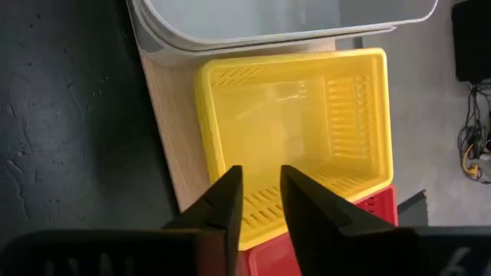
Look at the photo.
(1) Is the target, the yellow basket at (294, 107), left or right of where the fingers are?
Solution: right
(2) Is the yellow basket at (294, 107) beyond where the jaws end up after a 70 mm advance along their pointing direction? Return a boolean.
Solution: true
